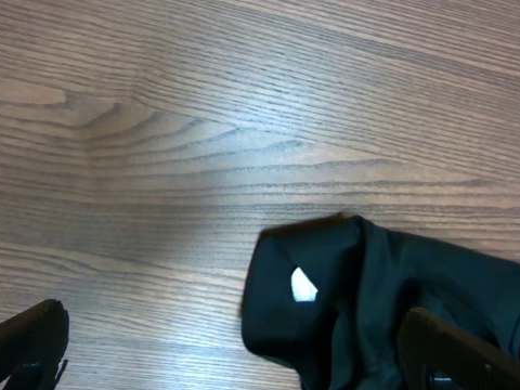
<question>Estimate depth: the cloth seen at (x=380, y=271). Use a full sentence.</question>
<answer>Looking through the camera, the cloth seen at (x=380, y=271) is about 31.6 cm away.</answer>
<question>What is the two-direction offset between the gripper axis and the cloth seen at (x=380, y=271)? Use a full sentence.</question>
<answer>To center the cloth seen at (x=380, y=271) on the tool axis, the gripper moves 13.0 cm right and 12.8 cm down.</answer>
